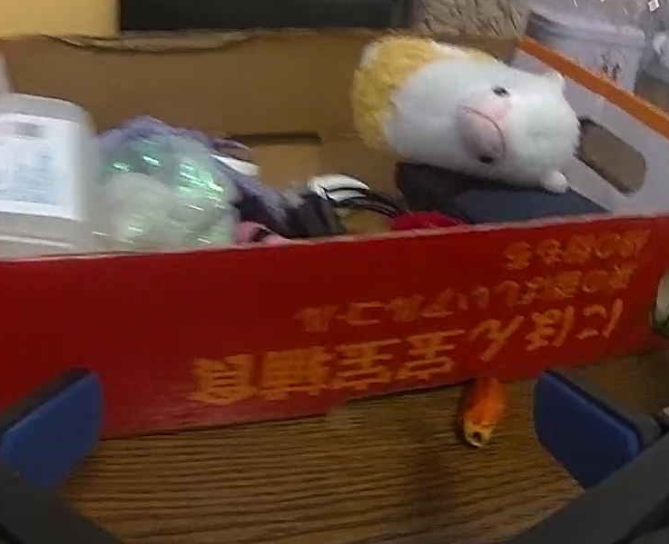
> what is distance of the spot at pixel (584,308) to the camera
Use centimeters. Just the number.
22.6
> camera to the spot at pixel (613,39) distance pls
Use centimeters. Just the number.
55.2
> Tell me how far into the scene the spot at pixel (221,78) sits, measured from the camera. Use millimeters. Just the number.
369
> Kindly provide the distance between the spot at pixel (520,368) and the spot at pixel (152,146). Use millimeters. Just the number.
153
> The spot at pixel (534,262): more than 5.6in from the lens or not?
Yes.
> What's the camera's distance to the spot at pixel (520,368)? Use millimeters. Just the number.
233
